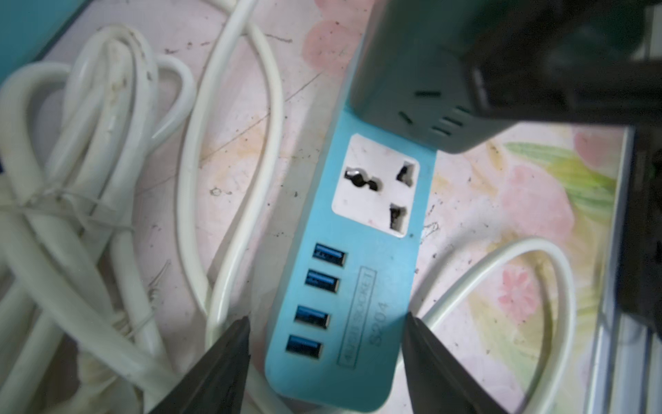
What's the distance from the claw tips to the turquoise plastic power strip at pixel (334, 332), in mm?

12 mm.

